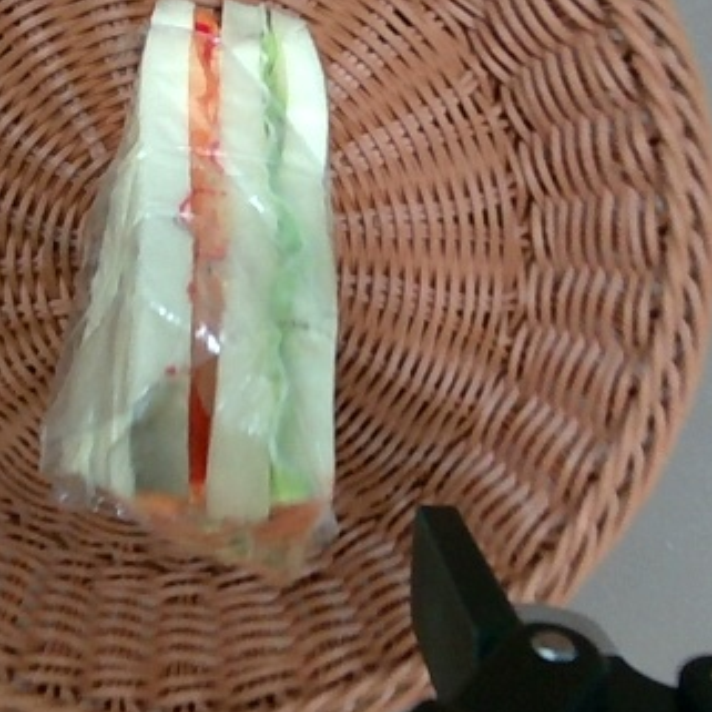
Measured horizontally, which side edge of the photo is a longer distance from the sandwich: right or left?
A: left B: right
Answer: B
Which image half, right or left, should the arm drop a lid in so it shares a side with the sandwich?
A: left B: right
Answer: A
